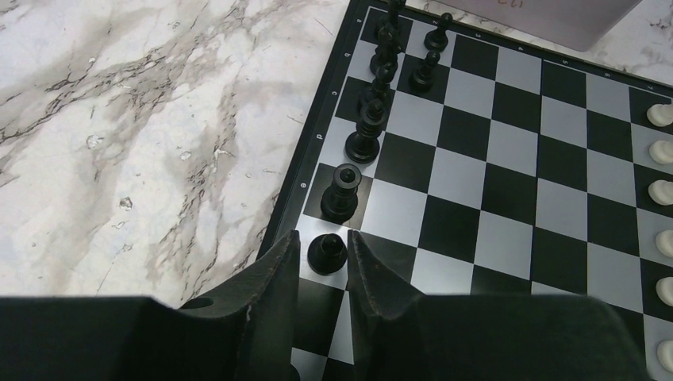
Question: Depth reading at the surface at (243,121)? Use a full sentence.
Answer: The surface at (243,121) lies at roughly 21.6 centimetres from the camera.

Question: When you look at this photo, can you tell me which of the two, the surface at (251,329) or the surface at (379,52), is positioned farther away from the camera that took it? Use a full sentence.
Answer: Between the surface at (251,329) and the surface at (379,52), the greater distance from the camera belongs to the surface at (379,52).

Question: For this image, determine the depth of the surface at (217,60). Use a full sentence.
Answer: The distance between the lens and the surface at (217,60) is 22.9 centimetres.

Question: depth of the surface at (442,156)
Use a full sentence.
Answer: By my estimate, the surface at (442,156) is 20.3 centimetres from the camera.

Question: At what distance from the camera does the surface at (301,309) appear? Use a full sentence.
Answer: Measured from the camera, the surface at (301,309) is 16.5 centimetres away.

Question: What's the depth of the surface at (306,355) in this frame? Tell me briefly.
Answer: The depth of the surface at (306,355) is 15.9 centimetres.

Question: Straight-line distance, the surface at (306,355) to the surface at (243,121)? Use a full sentence.
Answer: The distance separating the surface at (306,355) and the surface at (243,121) is roughly 14.1 centimetres.

